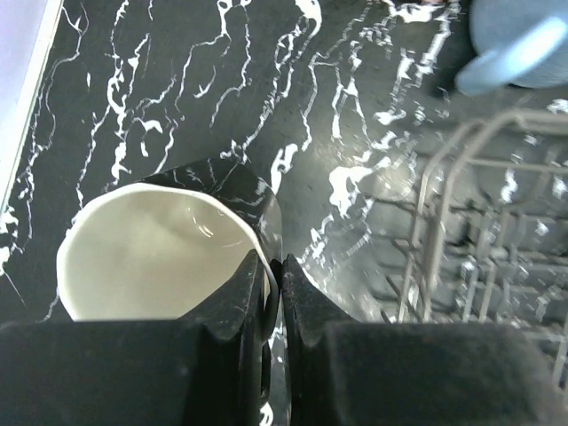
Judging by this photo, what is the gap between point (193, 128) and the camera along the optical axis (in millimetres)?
276

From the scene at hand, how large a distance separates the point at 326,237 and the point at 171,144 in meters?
0.146

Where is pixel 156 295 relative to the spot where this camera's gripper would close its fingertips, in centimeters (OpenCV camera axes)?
(-5.4, 1.8, 1.1)

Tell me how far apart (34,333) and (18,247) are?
0.335m

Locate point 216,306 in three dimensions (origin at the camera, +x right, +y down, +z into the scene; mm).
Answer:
(-15, 23, 86)

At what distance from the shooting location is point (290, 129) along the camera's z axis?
273 millimetres

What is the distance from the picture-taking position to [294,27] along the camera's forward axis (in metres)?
0.261

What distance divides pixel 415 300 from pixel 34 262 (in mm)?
330

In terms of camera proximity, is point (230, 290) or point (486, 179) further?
point (486, 179)

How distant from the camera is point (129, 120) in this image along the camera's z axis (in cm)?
27.8

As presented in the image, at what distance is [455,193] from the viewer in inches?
10.80

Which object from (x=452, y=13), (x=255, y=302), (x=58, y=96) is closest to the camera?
(x=255, y=302)

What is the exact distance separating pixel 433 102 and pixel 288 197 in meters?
0.133

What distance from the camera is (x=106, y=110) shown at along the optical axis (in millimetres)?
277

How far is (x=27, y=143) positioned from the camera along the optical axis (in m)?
0.285

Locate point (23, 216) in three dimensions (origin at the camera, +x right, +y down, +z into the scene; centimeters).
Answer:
(-21.8, 0.1, 29.5)

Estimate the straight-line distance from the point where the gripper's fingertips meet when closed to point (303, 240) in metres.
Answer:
0.139

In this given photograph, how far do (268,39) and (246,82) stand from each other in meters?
0.036

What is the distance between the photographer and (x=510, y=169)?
0.270 metres

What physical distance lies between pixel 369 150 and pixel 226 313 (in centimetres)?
22.2

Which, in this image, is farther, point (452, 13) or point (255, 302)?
point (452, 13)

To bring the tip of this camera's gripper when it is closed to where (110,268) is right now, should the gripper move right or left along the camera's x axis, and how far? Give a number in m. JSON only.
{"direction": "left", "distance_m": 0.069}

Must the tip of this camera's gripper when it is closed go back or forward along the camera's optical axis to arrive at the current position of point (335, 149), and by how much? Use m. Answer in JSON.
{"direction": "forward", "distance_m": 0.125}

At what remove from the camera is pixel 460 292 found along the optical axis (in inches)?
11.23

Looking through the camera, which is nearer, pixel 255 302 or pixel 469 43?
pixel 255 302

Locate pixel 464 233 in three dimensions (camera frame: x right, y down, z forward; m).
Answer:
(0.150, 0.015, 0.277)

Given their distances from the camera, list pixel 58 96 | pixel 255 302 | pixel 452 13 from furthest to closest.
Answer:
pixel 58 96 > pixel 452 13 > pixel 255 302
